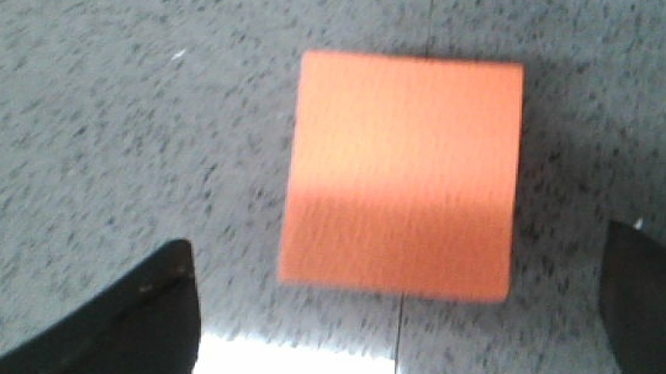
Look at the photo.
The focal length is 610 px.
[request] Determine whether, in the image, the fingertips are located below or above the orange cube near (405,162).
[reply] below
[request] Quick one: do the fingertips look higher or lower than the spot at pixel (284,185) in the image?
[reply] lower
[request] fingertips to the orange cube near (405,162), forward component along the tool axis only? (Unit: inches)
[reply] 1.9 in
